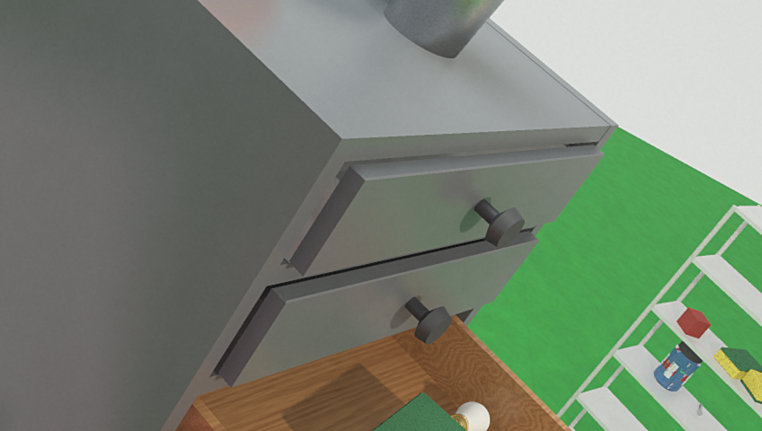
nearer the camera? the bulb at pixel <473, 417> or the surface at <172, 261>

surface at <172, 261>

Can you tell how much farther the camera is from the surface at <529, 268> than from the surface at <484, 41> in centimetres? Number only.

289.1

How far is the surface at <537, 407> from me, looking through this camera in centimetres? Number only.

83.6

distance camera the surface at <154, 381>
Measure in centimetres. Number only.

60.5

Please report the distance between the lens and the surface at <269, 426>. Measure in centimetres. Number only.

73.0

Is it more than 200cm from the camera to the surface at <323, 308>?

Nope.

